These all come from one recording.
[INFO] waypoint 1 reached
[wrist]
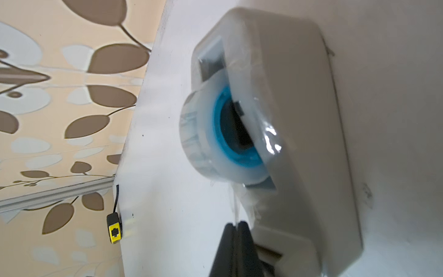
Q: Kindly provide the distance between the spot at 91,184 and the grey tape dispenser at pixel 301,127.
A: roughly 93.1 cm
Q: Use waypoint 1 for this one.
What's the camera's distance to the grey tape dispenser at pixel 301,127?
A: roughly 8.1 cm
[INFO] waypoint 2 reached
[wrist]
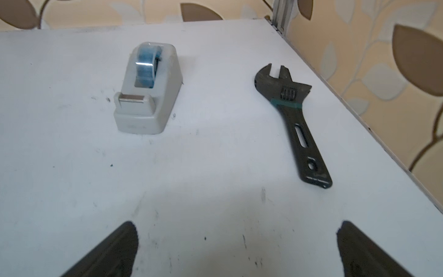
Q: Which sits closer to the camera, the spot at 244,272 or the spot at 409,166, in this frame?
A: the spot at 244,272
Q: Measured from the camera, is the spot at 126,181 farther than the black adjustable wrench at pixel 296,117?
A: nope
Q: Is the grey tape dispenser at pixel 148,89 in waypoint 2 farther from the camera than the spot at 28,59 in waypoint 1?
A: nope
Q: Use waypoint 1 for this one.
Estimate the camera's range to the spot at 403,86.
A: roughly 7.5 cm
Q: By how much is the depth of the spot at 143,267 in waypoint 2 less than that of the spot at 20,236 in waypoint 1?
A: 55.0 cm
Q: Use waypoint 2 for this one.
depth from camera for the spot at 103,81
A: roughly 32.1 cm
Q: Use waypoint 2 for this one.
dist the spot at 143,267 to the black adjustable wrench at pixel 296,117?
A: roughly 22.8 cm
